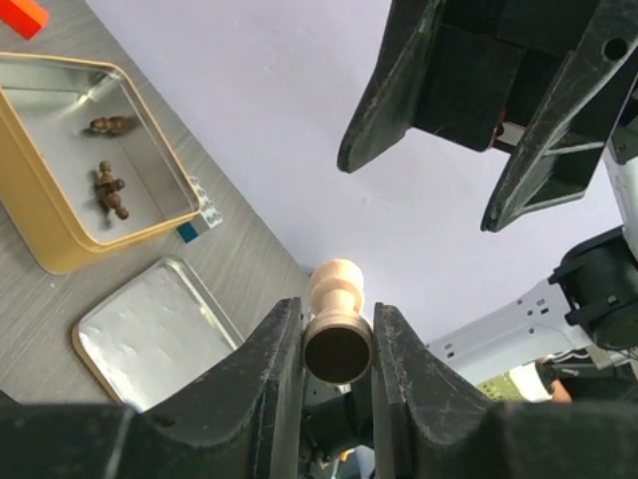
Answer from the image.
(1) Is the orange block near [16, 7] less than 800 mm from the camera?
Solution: yes
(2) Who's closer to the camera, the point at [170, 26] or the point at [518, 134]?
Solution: the point at [518, 134]
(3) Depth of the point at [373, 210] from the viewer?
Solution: about 880 mm
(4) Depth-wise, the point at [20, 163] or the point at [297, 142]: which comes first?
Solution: the point at [20, 163]
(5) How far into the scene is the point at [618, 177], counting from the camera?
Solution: about 422 mm
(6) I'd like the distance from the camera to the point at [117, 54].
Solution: about 748 mm
